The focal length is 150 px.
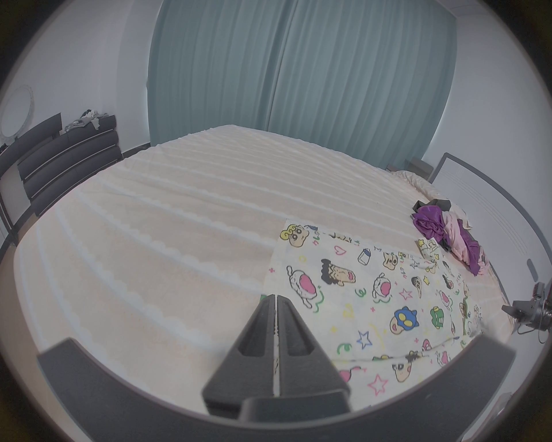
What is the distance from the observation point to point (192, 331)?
4.54 inches

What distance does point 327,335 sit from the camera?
0.137 meters

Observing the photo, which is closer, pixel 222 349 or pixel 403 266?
pixel 222 349

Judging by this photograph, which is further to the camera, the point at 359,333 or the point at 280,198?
the point at 280,198

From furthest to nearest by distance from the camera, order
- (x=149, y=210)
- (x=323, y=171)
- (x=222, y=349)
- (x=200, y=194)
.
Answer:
1. (x=323, y=171)
2. (x=200, y=194)
3. (x=149, y=210)
4. (x=222, y=349)

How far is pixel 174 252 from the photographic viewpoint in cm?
17.7

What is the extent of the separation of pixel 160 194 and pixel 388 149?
72.55 inches

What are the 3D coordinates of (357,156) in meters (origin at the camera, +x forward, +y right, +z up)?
(1.333, 0.834, 0.655)

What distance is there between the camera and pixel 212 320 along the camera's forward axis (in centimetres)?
13.0

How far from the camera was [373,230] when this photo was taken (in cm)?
31.9

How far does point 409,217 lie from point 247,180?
59.3 cm

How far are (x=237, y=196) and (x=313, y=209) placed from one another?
6.67 inches

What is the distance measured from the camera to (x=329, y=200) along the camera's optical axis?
0.382m

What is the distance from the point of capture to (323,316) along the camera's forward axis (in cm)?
15.5

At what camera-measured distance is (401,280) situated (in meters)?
0.212

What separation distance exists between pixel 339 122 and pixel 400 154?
2.662ft

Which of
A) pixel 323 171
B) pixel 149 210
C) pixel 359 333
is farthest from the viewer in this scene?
pixel 323 171

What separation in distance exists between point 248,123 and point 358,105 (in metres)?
1.050

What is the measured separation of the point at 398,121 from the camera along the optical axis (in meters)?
1.014

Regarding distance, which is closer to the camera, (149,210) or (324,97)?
(149,210)

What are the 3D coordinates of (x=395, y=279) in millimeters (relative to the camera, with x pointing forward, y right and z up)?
(213, 215, -105)

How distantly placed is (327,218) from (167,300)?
0.309 meters

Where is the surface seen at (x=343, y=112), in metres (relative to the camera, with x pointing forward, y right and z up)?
(1.100, 0.619, 0.986)
